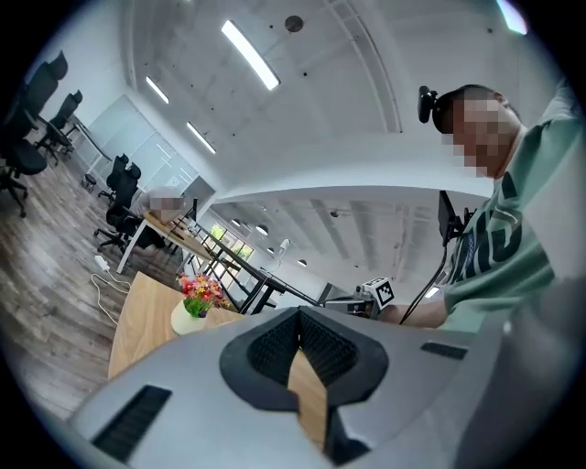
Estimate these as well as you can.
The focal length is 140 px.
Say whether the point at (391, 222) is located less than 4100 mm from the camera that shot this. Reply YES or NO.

YES.

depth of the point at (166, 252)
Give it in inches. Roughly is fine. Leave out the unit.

101

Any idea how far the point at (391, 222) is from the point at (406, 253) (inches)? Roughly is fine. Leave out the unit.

47

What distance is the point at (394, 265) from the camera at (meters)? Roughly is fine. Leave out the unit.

4.20

